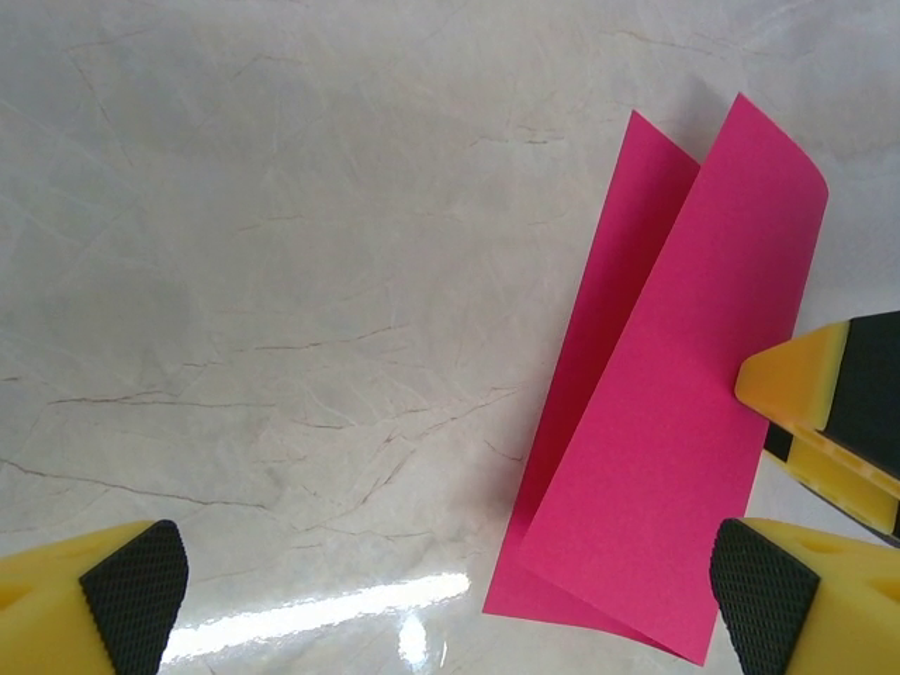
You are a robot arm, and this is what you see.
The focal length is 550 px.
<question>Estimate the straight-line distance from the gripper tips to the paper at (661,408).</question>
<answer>121 mm.</answer>
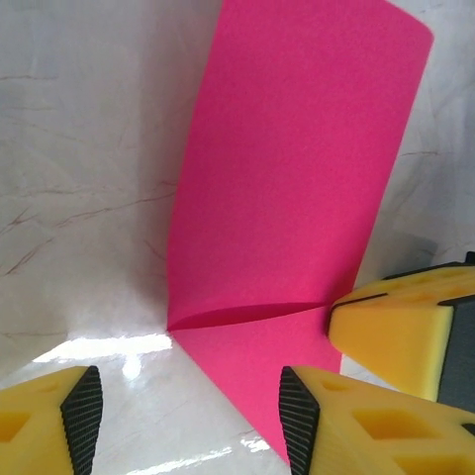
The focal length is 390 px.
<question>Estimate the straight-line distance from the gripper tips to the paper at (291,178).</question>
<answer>75 mm.</answer>
